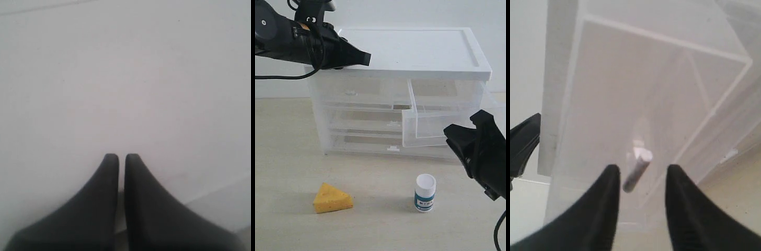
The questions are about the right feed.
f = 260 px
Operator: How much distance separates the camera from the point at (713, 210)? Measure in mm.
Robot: 80 millimetres
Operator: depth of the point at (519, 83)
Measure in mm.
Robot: 619 millimetres
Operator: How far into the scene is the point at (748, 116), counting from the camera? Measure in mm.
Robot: 306 millimetres
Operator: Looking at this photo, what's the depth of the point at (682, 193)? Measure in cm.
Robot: 9.0 centimetres
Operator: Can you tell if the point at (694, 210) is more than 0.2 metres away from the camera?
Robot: no
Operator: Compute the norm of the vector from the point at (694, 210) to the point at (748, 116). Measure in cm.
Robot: 25.7 centimetres
